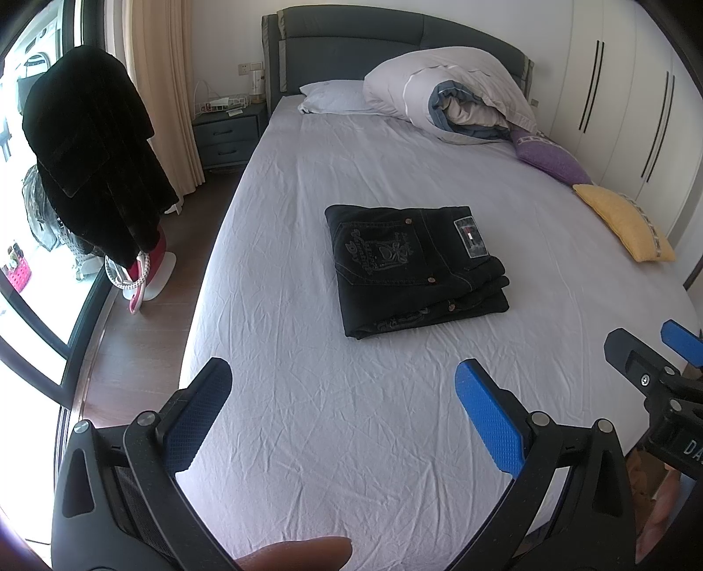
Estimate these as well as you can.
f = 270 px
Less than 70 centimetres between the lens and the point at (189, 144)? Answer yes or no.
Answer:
No
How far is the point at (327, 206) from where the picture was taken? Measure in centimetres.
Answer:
40.5 centimetres
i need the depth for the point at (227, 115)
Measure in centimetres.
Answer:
123.8 centimetres
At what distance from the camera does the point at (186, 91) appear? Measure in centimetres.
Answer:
104.6 centimetres
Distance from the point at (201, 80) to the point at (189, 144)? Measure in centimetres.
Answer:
55.0 centimetres
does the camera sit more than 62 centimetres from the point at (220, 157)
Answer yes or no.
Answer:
Yes
